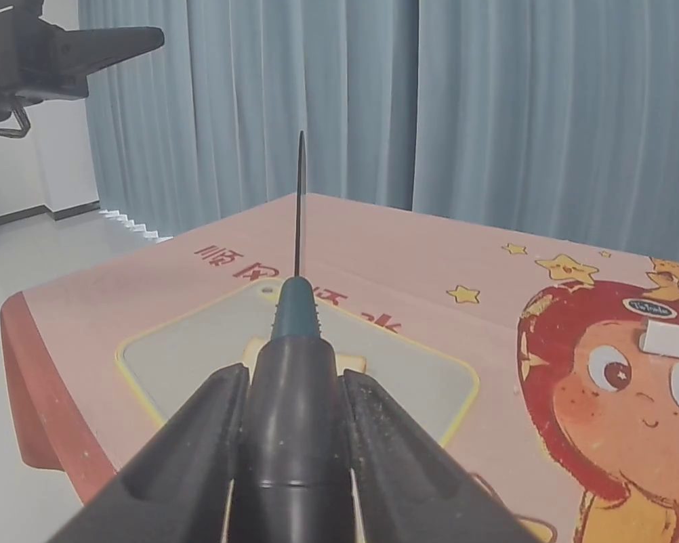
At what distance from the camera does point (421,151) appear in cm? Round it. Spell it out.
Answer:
one hundred two centimetres
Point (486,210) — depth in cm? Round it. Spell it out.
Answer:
one hundred two centimetres
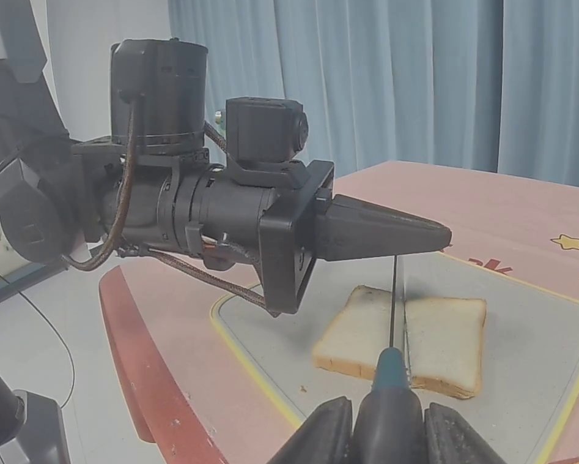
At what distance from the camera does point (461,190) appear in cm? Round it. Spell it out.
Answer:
forty-three centimetres
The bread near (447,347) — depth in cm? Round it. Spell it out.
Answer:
sixteen centimetres
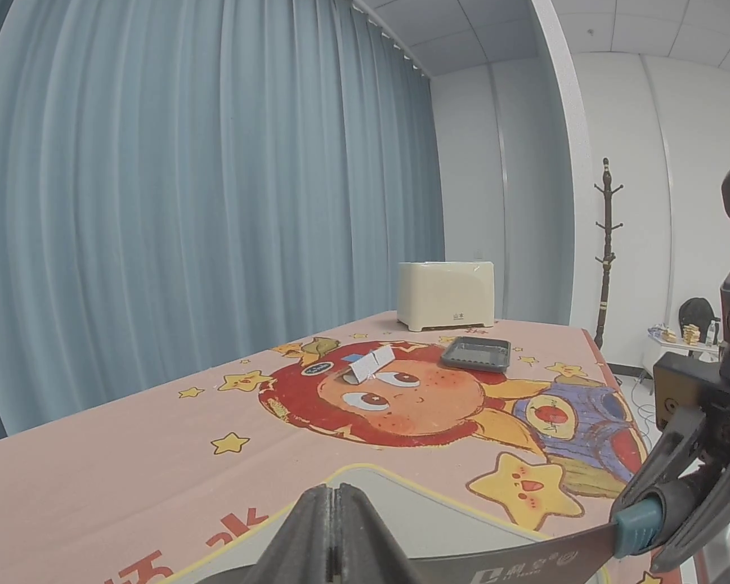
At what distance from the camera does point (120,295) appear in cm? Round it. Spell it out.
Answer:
sixty-eight centimetres
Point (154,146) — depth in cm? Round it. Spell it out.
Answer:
seventy-seven centimetres
